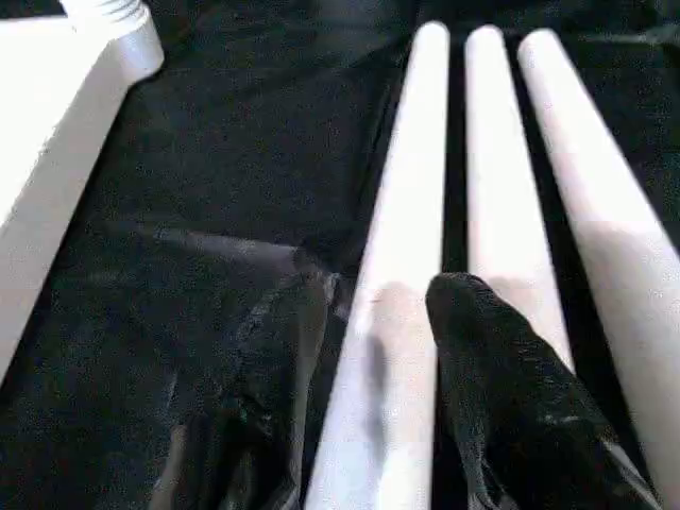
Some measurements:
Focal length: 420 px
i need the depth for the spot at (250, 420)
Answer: 7.0 centimetres
